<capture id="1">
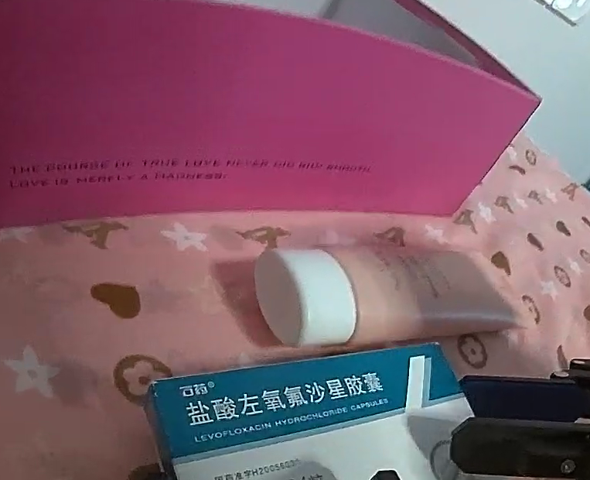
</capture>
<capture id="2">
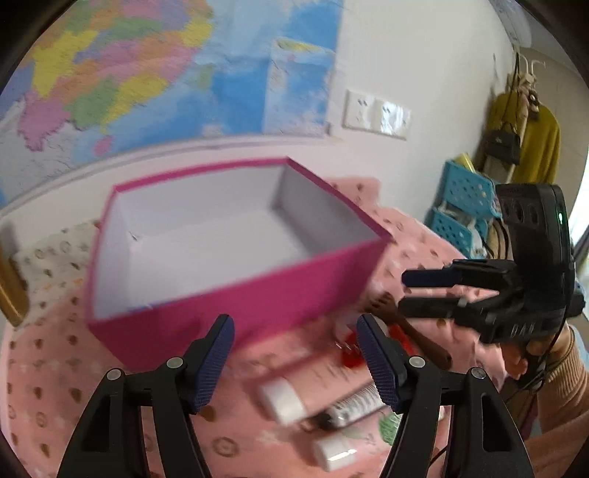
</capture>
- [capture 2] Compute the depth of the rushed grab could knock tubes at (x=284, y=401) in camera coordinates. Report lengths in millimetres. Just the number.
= 151
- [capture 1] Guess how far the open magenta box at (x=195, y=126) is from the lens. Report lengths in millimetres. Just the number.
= 187
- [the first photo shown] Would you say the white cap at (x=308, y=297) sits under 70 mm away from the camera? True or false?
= False.
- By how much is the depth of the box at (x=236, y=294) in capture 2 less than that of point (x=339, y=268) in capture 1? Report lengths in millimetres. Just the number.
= 27
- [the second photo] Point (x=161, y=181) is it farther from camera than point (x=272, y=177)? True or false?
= False.
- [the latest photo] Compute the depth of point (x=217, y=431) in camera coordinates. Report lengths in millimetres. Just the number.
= 144
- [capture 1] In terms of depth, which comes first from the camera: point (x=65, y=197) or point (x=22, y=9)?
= point (x=22, y=9)
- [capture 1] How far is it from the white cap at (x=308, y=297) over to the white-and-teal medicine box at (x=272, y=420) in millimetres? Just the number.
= 51
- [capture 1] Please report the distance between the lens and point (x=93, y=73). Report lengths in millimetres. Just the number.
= 152
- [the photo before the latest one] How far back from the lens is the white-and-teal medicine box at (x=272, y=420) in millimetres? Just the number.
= 123
